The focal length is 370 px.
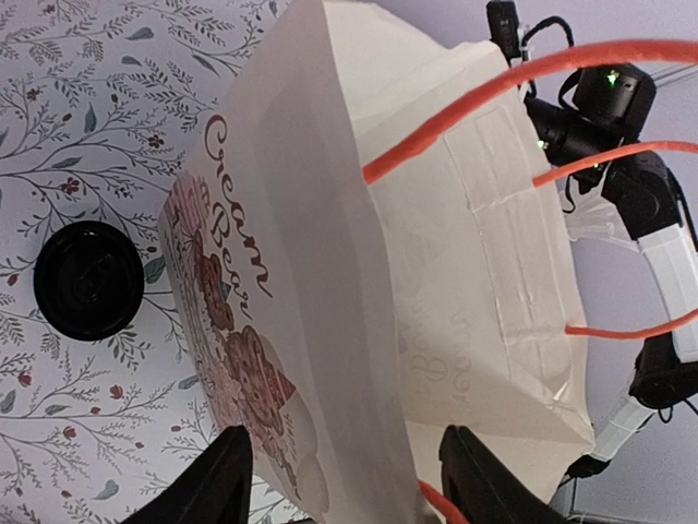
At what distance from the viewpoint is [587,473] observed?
478 mm

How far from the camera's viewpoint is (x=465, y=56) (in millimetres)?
150

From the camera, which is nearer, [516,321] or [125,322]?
[516,321]

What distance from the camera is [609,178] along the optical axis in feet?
0.891

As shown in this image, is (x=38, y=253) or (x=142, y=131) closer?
(x=38, y=253)

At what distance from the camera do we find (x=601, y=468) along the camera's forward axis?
1.510ft

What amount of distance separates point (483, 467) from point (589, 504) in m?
1.000

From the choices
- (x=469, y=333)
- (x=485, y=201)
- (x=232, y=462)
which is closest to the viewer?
(x=232, y=462)

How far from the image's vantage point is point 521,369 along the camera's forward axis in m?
0.182

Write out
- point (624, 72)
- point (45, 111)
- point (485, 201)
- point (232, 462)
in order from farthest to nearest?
point (45, 111) > point (624, 72) > point (485, 201) > point (232, 462)

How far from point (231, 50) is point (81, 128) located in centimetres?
19.1

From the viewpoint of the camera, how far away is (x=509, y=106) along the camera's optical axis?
0.512ft

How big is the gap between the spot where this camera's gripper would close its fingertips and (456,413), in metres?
0.131

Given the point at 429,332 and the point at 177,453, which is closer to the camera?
the point at 429,332

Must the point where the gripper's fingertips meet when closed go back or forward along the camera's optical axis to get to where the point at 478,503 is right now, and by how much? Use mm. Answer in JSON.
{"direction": "back", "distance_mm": 26}

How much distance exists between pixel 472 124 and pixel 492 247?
0.204 feet

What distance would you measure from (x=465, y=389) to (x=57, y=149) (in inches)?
14.58

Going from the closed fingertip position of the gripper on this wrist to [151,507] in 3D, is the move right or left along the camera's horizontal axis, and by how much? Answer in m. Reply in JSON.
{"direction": "left", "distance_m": 0.037}

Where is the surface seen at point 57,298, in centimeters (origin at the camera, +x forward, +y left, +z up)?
(22.0, 21.7, -3.1)

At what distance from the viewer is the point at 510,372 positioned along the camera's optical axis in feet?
0.607

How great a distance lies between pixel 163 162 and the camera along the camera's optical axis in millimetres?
309

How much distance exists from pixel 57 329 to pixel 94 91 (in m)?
0.222

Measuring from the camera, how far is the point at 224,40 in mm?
363

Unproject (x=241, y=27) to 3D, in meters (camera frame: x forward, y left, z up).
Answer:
(0.378, 0.126, 0.275)

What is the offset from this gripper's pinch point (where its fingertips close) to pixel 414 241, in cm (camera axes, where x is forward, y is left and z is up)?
(10.6, -3.7, 6.0)

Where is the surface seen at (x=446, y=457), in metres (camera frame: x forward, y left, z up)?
(0.092, -0.028, -0.056)

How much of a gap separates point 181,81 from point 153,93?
0.111 ft
